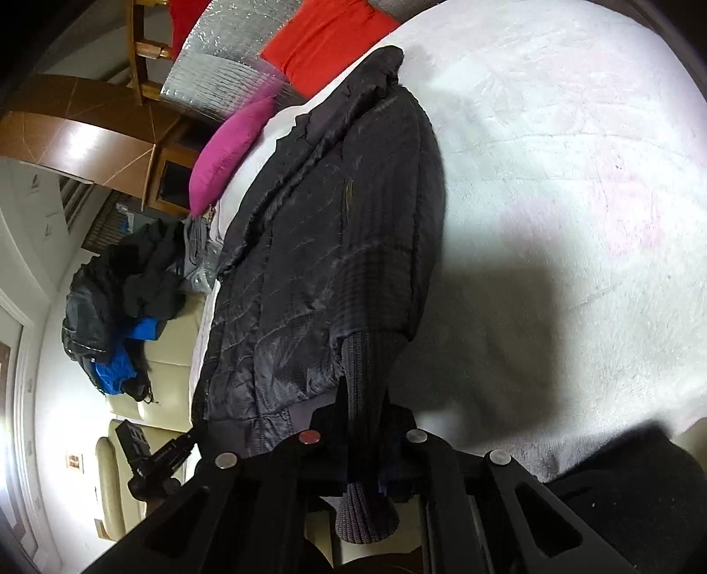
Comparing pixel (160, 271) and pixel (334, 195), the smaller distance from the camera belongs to pixel (334, 195).
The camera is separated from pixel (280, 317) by 25 centimetres.
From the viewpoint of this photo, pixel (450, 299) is 14 centimetres away.
